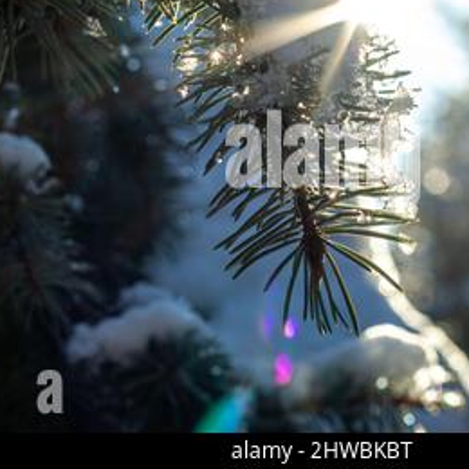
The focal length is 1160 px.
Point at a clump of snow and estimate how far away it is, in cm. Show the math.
Pixel: (134, 327)
Endpoints: (67, 352), (190, 307)
Size in the image = √((190 − 67)² + (352 − 307)²) = 131 px
Physical size ≈ 8.3 cm
Depth = focal length × physical size ÷ size in the image = 1160 × 8.3 ÷ 131 = 73.5 cm
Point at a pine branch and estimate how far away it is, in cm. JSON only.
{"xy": [24, 257], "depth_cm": 69.7}
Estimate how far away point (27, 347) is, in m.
0.717
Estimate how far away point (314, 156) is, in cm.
49.4
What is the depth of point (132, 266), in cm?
81.4
